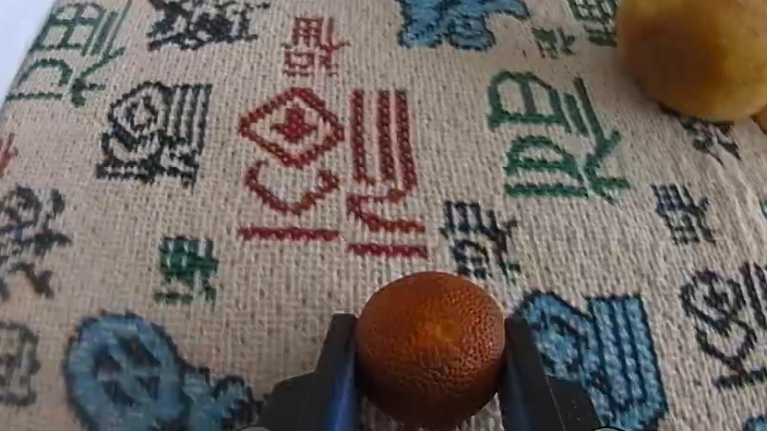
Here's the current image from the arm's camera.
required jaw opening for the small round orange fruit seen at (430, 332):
2.7 centimeters
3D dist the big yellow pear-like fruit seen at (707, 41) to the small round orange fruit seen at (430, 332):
12.9 centimeters
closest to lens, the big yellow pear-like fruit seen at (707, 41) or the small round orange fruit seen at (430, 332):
the small round orange fruit
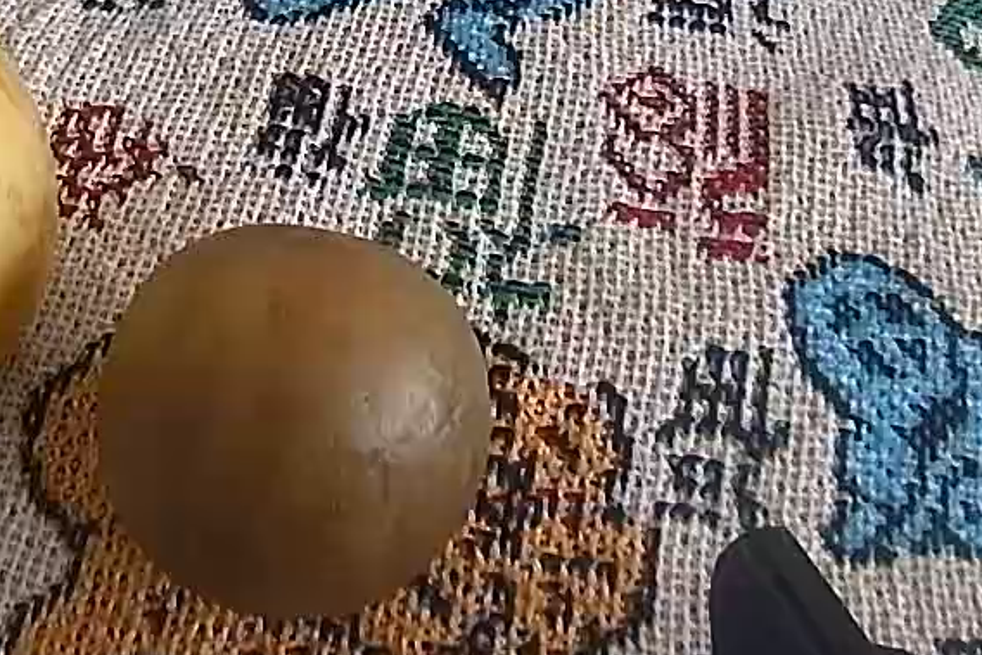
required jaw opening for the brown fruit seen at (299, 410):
4.5 centimeters
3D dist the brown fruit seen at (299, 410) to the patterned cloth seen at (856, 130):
12.2 centimeters
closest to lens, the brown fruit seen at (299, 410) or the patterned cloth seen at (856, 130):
the brown fruit
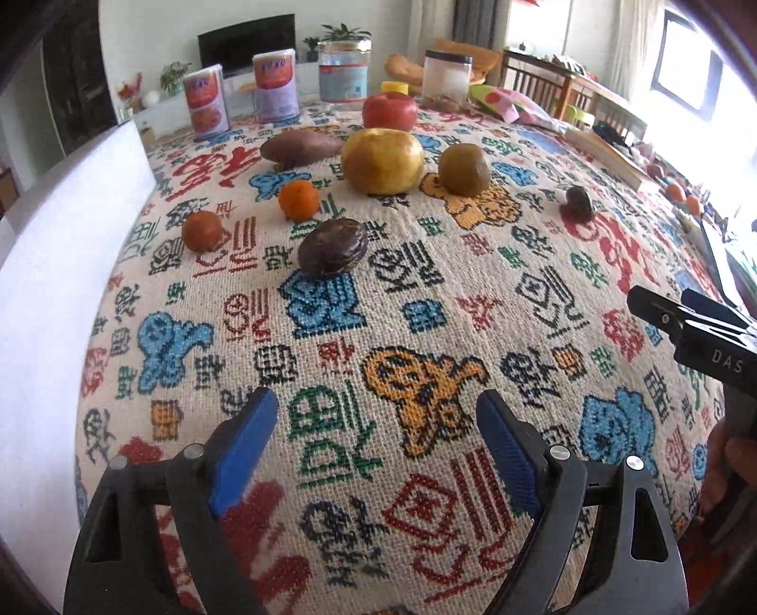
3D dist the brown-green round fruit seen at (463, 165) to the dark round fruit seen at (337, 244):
13.6 centimeters
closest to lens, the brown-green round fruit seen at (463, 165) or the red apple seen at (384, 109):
the brown-green round fruit
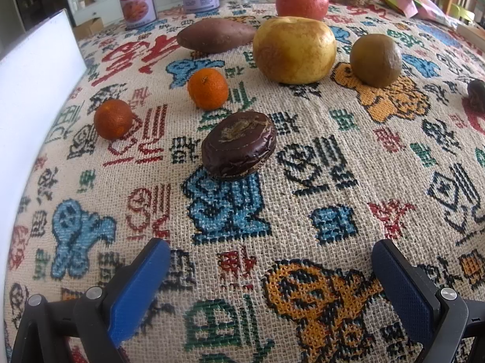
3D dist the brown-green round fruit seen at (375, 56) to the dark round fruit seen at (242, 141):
13.5 centimeters
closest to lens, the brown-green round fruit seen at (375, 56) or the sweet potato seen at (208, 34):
the brown-green round fruit
